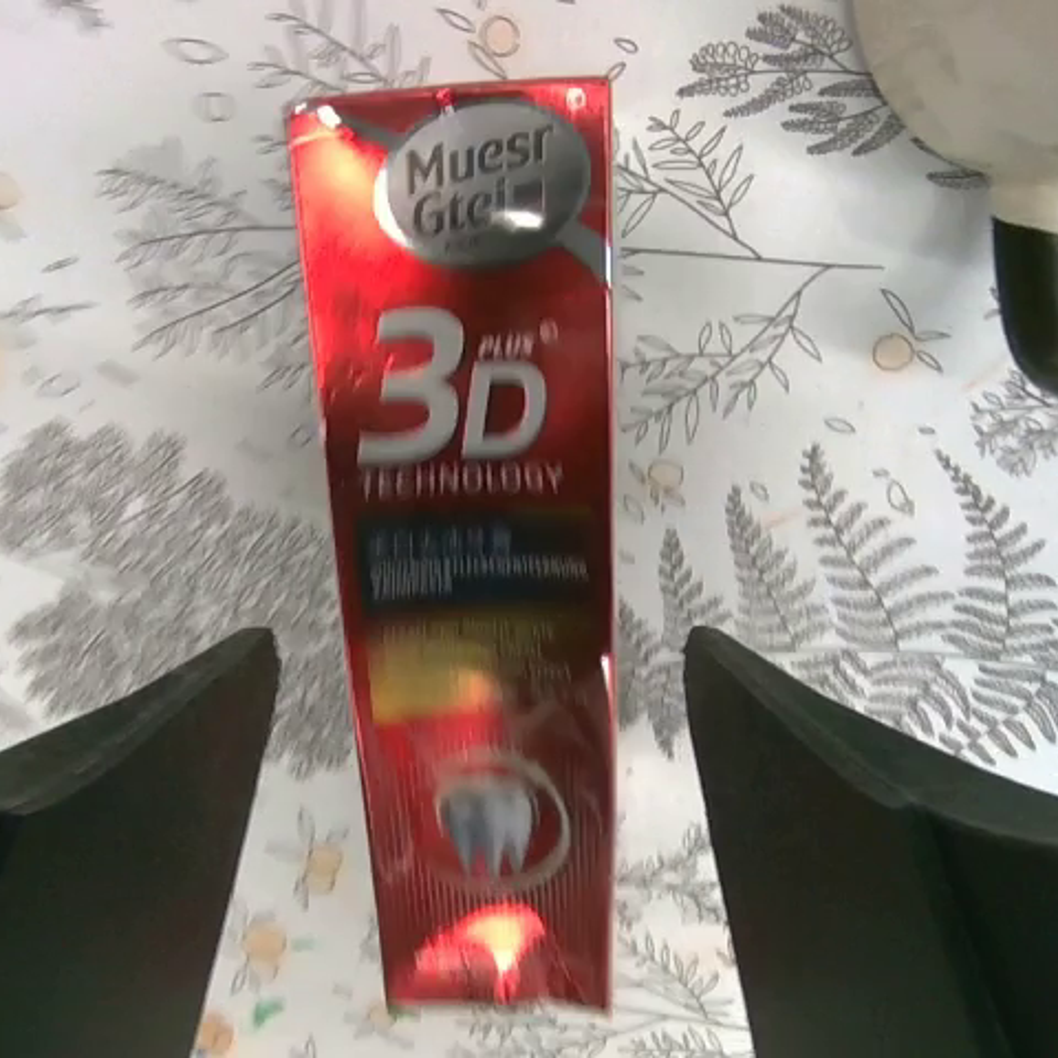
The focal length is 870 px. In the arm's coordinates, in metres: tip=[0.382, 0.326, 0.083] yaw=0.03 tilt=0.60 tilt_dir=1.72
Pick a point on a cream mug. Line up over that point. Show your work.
Cream mug: at (1041, 93)
Spot straight below the gripper: (489, 602)
Error right in the picture ~ 0.079 m
Error up in the picture ~ 0.086 m
Picture right, in the arm's axes = (cos(yaw), sin(yaw)) = (cos(0.03), sin(0.03)) = (1.000, 0.030)
Picture up, in the arm's axes = (-sin(yaw), cos(yaw)) = (-0.030, 1.000)
Move = error right * picture right + error up * picture up = 0.079 * (1.000, 0.030) + 0.086 * (-0.030, 1.000) = (0.076, 0.088) m
Target = tip + move = (0.382, 0.326) + (0.076, 0.088) = (0.458, 0.414) m
Distance to move = sqrt(0.076**2 + 0.088**2) = 0.116 m
Lined up before moving (within 0.02 m)? 0.116 >= 0.02, so no
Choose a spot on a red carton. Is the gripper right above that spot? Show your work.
Red carton: at (452, 203)
Spot straight below the gripper: (489, 602)
Error right in the picture ~ -0.006 m
Error up in the picture ~ 0.074 m
Picture right, in the arm's axes = (cos(yaw), sin(yaw)) = (cos(0.03), sin(0.03)) = (1.000, 0.030)
Picture up, in the arm's axes = (-sin(yaw), cos(yaw)) = (-0.030, 1.000)
Move = error right * picture right + error up * picture up = -0.006 * (1.000, 0.030) + 0.074 * (-0.030, 1.000) = (-0.008, 0.074) m
Target = tip + move = (0.382, 0.326) + (-0.008, 0.074) = (0.374, 0.400) m
Distance to move = sqrt((-0.008)**2 + 0.074**2) = 0.074 m
Lined up (within 0.02 m)? 0.074 >= 0.02, so no
